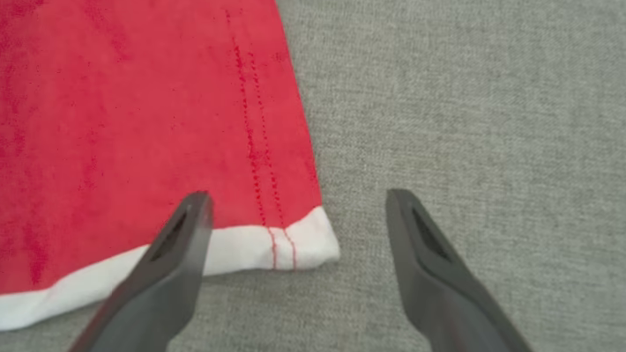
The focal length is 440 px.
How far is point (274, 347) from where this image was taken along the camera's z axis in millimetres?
115

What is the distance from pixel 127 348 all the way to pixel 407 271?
52mm

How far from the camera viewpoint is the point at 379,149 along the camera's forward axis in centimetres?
13.7

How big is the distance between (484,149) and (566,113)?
31 mm

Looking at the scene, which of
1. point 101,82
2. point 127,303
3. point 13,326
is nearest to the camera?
point 127,303

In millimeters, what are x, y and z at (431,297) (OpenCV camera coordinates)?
(21, 22, 81)

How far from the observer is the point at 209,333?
116 millimetres

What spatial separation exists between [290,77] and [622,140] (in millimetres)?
105

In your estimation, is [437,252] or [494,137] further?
[494,137]

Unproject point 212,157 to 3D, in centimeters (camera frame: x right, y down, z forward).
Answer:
(-3.0, -0.5, 12.7)

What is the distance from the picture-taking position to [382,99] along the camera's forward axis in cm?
14.5

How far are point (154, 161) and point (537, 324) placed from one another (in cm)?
11.4

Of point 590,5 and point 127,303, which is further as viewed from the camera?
point 590,5

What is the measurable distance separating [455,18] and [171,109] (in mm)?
105

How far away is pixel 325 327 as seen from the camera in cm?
11.7

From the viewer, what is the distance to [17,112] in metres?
0.131

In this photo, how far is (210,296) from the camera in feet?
0.390

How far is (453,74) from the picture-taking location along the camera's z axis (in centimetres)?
14.9

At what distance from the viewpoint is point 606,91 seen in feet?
0.485

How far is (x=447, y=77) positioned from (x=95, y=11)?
0.126m

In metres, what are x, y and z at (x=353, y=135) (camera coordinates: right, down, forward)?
(0.013, -0.012, 0.139)

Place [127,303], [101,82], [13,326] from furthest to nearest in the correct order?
[101,82] → [13,326] → [127,303]

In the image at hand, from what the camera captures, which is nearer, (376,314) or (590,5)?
(376,314)
